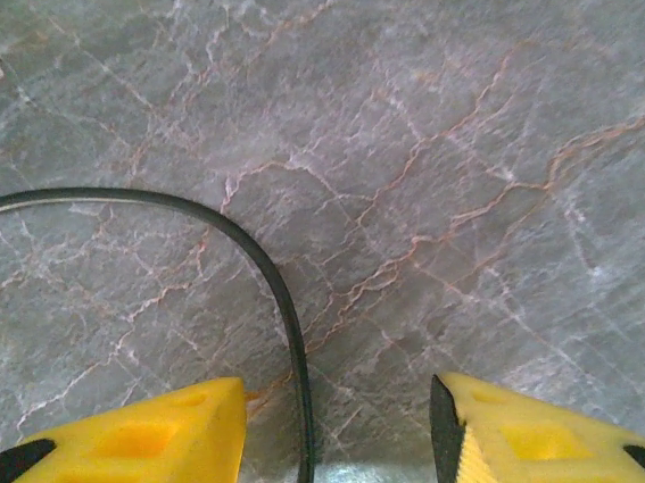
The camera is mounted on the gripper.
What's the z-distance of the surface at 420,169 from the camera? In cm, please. 10.1 centimetres.
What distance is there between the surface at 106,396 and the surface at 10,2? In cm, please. 9.1 centimetres.
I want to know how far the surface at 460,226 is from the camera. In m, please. 0.102 metres.
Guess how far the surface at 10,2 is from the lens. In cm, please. 9.9 centimetres.
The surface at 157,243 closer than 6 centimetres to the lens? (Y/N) N.
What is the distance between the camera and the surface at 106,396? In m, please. 0.102 metres.
